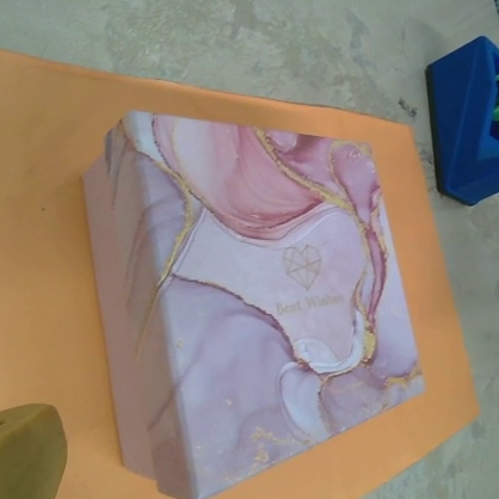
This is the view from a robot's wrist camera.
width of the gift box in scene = 159 mm
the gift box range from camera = 199 mm
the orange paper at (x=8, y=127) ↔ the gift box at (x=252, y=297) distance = 139 mm
